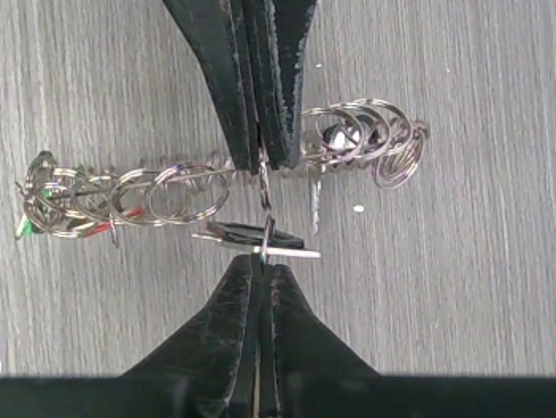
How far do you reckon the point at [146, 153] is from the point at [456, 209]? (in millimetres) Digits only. 176
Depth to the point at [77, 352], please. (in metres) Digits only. 0.303
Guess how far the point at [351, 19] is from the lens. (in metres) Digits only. 0.337
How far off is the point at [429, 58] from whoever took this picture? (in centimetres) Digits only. 35.0
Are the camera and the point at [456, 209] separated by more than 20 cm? yes
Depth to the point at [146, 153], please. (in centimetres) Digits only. 31.0
